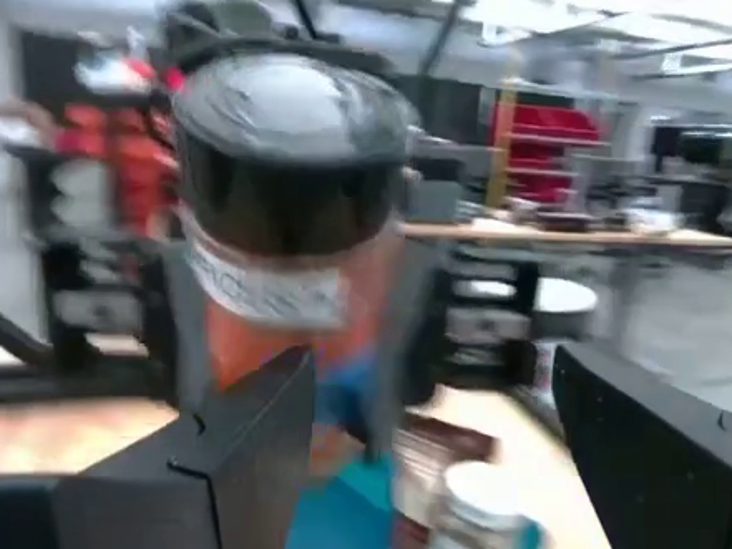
Let me know the depth of the surface at <586, 417>. Measure in m.
0.09 metres

Which has the larger distance to the camera, the surface at <73, 261> or the surface at <699, 62>?
The surface at <699, 62>

The surface at <629, 264> is it farther from camera than the surface at <560, 60>?
No

Find the distance between the surface at <538, 35> and the surface at <716, 22>. Measure in m.
1.48 metres

More than 2.6 metres between the camera and the surface at <538, 35>?
Yes

The surface at <560, 60> is how far from the surface at <586, 417>? Measure in m.
5.34 metres

